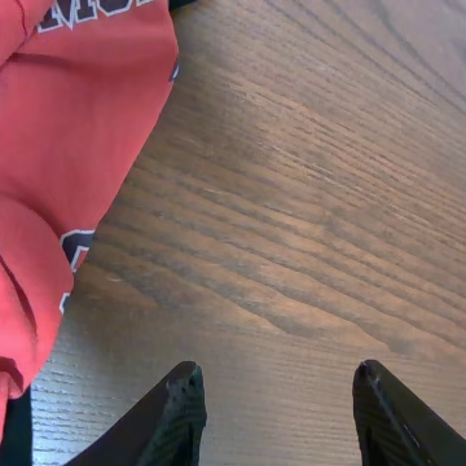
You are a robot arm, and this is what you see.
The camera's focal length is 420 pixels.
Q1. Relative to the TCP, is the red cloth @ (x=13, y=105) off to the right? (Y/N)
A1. N.

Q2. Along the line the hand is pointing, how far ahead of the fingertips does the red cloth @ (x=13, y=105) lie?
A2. 0.107 m forward.

